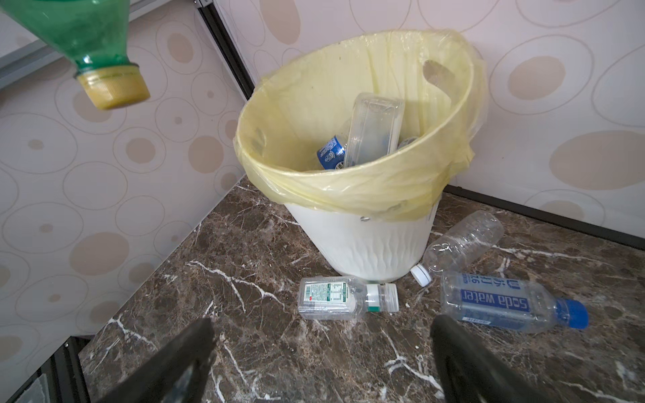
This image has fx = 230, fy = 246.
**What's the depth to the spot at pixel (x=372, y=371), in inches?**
Around 13.4 in.

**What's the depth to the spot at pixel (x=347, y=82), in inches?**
Around 14.6 in.

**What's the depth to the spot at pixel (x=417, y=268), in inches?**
Around 15.0 in.

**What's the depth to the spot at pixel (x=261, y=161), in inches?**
Around 8.6 in.

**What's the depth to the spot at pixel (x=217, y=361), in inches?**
Around 16.2 in.

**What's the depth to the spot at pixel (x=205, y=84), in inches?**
Around 24.1 in.

